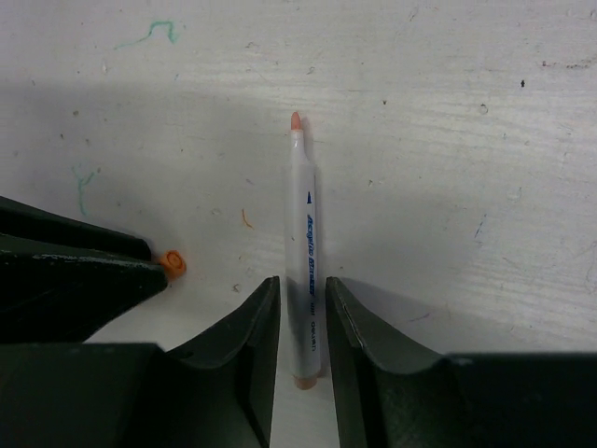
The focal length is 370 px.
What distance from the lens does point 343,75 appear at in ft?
0.461

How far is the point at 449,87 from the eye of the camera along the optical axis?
0.424 feet

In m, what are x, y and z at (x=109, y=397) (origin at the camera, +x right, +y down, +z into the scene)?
(-0.017, 0.015, 0.031)

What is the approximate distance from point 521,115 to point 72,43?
0.206 meters

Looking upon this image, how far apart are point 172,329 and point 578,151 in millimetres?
184

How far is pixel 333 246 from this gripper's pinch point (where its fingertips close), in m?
0.017

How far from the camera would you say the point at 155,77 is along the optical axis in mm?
168

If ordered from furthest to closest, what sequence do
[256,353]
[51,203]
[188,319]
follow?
[51,203] > [188,319] > [256,353]

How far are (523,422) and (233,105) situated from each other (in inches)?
5.99

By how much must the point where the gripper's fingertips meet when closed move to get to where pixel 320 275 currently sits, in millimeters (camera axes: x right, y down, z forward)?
(7, 1, 3)

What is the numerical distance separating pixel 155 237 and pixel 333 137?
3.90 inches

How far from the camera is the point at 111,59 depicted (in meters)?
0.175

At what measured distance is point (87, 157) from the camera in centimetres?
18.6

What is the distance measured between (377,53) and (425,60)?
0.059 feet

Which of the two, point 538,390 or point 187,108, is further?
point 187,108

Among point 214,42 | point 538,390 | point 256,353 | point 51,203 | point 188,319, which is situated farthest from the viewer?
point 51,203

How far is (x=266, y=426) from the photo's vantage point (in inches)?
4.02

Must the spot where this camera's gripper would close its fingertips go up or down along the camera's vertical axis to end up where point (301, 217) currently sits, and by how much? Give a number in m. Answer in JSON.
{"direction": "up", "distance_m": 0.023}

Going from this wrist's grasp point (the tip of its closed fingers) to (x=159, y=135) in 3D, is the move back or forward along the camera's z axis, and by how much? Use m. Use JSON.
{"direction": "forward", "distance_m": 0.021}

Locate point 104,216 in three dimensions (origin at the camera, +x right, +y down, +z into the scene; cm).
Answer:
(-10.4, -0.7, 18.7)

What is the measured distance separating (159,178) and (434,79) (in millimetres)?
126

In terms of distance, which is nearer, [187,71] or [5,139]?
[187,71]

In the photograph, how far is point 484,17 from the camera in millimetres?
123

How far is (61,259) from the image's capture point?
124mm

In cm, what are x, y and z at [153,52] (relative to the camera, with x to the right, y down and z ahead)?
(-7.0, -8.1, 16.7)

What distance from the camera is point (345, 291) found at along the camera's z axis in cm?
12.7
